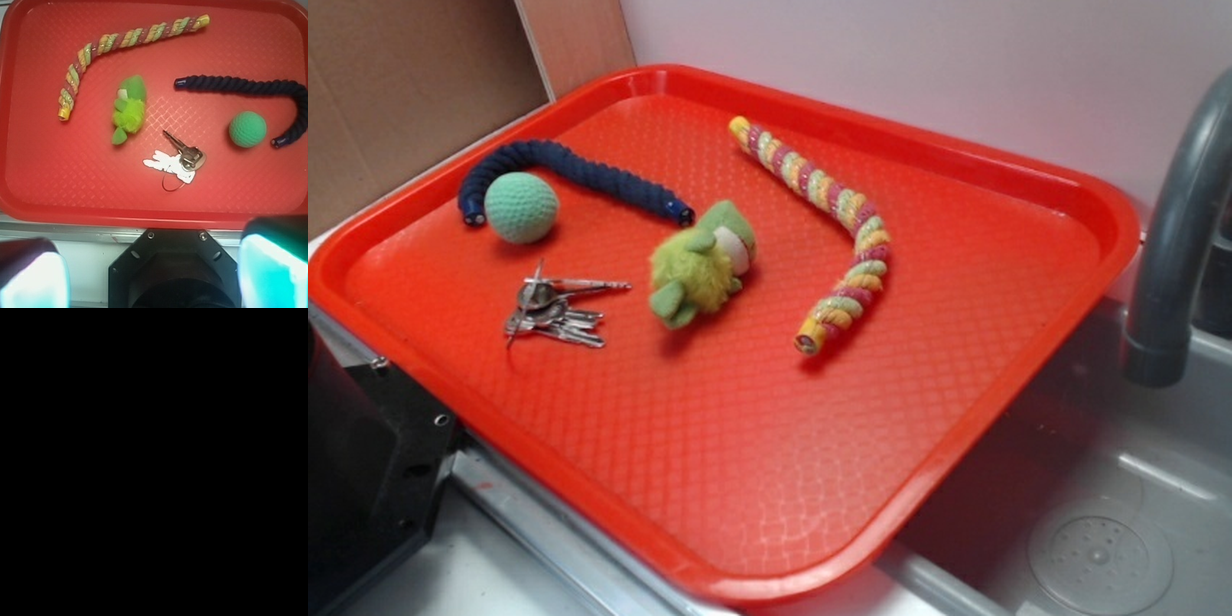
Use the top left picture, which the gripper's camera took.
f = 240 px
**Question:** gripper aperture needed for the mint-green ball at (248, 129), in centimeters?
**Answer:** Around 3.9 cm, I'd say.

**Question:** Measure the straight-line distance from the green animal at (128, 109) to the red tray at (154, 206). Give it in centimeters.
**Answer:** approx 11.4 cm

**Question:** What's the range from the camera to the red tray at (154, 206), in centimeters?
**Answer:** Approximately 27.9 cm.

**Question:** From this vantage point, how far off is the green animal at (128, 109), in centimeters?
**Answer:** 24.7 cm.

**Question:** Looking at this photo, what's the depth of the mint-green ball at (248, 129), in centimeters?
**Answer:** Depth: 25.1 cm.

